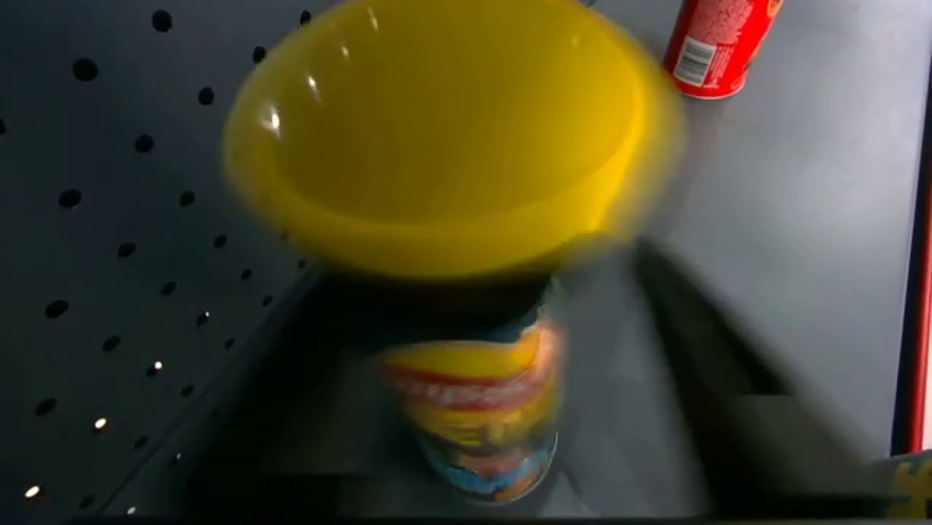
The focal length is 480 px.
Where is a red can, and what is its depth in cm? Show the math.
Pixel: (723, 26)
Edge pixels: (676, 26), (754, 54)
Span in the image = sqrt((754 - 676)^2 + (54 - 26)^2) = 83 px
Actual span: about 5.9 cm
Distance from the camera = focal length * actual span / span in the image = 480 * 5.9 / 83 = 34.1 cm
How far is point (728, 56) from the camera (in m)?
0.345
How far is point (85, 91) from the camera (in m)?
0.130
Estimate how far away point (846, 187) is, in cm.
31.6
